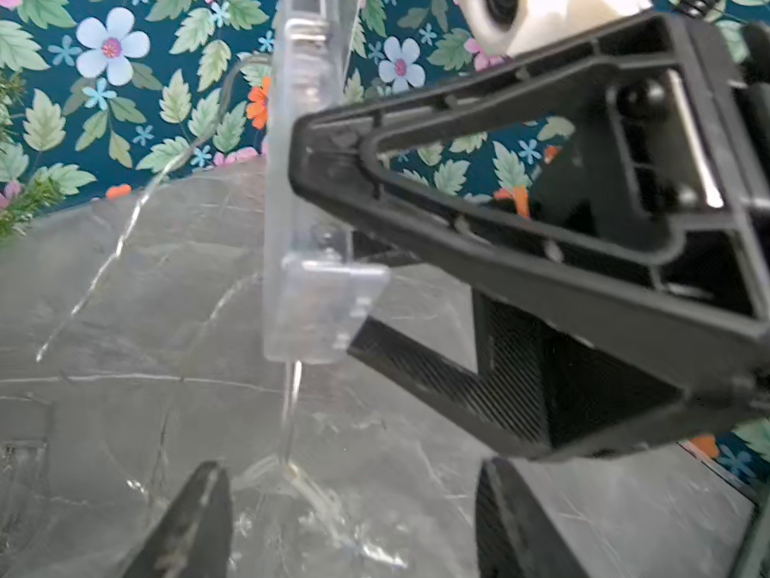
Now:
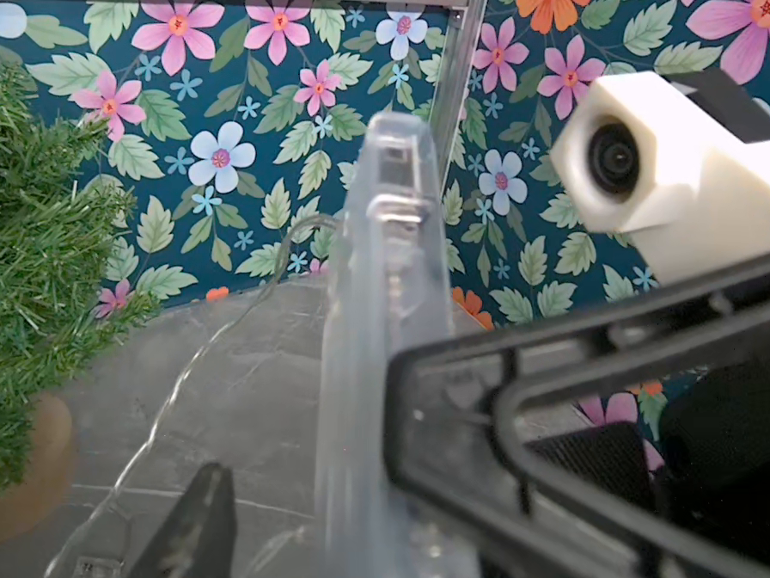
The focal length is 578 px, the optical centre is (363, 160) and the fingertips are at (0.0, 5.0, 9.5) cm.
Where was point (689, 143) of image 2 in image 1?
out of view
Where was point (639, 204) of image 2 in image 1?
[519, 29]
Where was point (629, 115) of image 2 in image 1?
out of view
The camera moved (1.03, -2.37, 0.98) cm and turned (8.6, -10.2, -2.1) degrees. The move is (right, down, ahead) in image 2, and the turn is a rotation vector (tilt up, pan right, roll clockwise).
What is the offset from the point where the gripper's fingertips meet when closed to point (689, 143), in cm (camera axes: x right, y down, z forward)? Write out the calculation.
Match in image 1: out of view, so can't triangulate
Depth ≈ 14.7 cm
Right of the camera = (x - centre x) * depth / focal length = (689 - 363) * 14.7 / 578 = 8.3 cm
Down from the camera = (y - centre y) * depth / focal length = (143 - 160) * 14.7 / 578 = -0.4 cm
Offset = (right, down, depth) - fingertips = (8.3, -0.4, 14.7) - (0.0, 5.0, 9.5) = (8.3, -5.4, 5.2) cm
Between the fingers? no
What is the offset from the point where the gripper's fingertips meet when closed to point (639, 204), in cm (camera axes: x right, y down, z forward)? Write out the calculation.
Match in image 1: (519, 29)
Lens distortion: small, but non-square pixels can throw off triangulation
Depth ≈ 15.0 cm
Right of the camera = (x - centre x) * depth / focal length = (639 - 363) * 15.0 / 578 = 7.2 cm
Down from the camera = (y - centre y) * depth / focal length = (204 - 160) * 15.0 / 578 = 1.1 cm
Offset = (right, down, depth) - fingertips = (7.2, 1.1, 15.0) - (0.0, 5.0, 9.5) = (7.2, -3.9, 5.5) cm
Between the fingers? no
